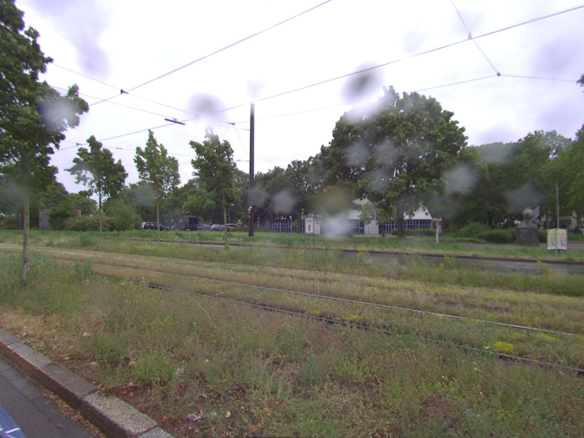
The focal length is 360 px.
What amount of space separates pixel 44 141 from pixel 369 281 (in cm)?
792

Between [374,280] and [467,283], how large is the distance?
7.19ft

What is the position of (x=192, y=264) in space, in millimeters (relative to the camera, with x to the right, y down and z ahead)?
(-3660, 1607, 13199)

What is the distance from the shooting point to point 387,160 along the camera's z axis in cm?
2786

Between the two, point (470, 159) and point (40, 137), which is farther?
point (470, 159)

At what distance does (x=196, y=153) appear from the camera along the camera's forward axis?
1724 centimetres

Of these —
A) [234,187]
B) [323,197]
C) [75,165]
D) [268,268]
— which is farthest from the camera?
[323,197]

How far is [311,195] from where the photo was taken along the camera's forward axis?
47.3 meters

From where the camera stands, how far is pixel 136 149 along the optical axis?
20058 mm

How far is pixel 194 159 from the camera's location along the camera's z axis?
59.8 ft

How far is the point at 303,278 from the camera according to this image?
397 inches

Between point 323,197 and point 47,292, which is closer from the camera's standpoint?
point 47,292

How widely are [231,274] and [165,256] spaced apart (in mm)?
7408

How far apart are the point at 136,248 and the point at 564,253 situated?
796 inches

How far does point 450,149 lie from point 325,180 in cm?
1070

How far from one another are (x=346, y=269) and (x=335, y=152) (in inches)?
811

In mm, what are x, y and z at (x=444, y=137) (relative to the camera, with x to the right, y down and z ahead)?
(11275, -5915, 27797)

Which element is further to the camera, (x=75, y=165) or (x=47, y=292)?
(x=75, y=165)

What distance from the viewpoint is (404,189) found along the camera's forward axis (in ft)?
87.5

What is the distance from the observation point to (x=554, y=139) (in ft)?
211

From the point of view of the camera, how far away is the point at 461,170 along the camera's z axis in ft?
93.2

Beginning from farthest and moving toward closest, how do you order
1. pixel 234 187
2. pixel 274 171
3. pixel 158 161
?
pixel 274 171 > pixel 158 161 > pixel 234 187

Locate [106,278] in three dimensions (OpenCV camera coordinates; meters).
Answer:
(-4.93, 1.53, 9.43)
